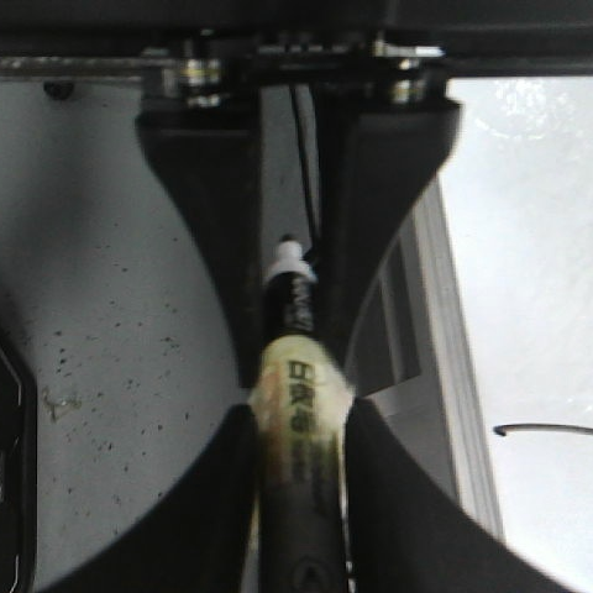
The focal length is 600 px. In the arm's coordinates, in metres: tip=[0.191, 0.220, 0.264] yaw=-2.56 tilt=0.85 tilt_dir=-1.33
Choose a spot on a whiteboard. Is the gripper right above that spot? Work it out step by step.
Whiteboard: pixel (568, 173)
Going straight down, the gripper lands at: (307, 447)
Error right in the picture ≈ 0.178 m
Error up in the picture ≈ 0.157 m
Picture right, in the arm's axes = (cos(yaw), sin(yaw)) = (cos(-2.56), sin(-2.56)) = (-0.836, -0.549)
Picture up, in the arm's axes = (-sin(yaw), cos(yaw)) = (0.549, -0.836)
Move = error right × picture right + error up × picture up = 0.178 × (-0.836, -0.549) + 0.157 × (0.549, -0.836) = (-0.063, -0.229) m
Goal = tip + move = (0.191, 0.220) + (-0.063, -0.229) = (0.128, -0.009) m
Length of the move = √((-0.063)² + (-0.229)²) = 0.238 m
Lined up (within 0.02 m)? 0.238 ≥ 0.02, so no
